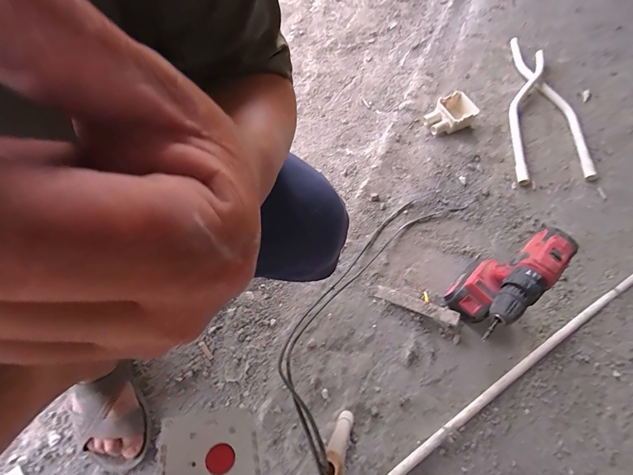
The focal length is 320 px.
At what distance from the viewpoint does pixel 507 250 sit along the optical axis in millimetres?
700

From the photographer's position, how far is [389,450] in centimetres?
54.7

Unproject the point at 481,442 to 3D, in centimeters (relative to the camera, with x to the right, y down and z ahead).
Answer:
(28.5, 35.3, 55.0)

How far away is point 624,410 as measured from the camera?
573 mm

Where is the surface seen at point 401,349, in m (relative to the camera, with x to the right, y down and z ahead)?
(0.164, 0.215, 0.616)

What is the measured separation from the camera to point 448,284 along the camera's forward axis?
2.182ft

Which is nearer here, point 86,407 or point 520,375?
point 86,407

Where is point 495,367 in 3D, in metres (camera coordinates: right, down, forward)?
(0.336, 0.244, 0.599)

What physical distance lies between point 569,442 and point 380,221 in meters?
0.52

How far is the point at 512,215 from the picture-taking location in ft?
2.42

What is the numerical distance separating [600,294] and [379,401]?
1.660 ft

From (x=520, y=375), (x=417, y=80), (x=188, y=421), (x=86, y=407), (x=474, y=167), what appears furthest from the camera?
(x=417, y=80)

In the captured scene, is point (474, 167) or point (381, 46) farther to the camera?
point (381, 46)

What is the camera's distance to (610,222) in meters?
0.70

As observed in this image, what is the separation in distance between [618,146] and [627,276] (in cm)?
40.7

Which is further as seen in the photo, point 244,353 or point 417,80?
point 417,80

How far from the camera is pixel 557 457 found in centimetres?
54.6

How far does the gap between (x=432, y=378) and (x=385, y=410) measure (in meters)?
0.10

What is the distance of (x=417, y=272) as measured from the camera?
67.9 cm

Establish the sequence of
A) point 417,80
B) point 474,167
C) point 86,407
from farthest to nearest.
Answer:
point 417,80
point 474,167
point 86,407

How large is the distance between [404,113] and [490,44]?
0.47 m

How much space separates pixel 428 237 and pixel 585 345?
35.1 centimetres

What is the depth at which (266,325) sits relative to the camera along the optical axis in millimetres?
632
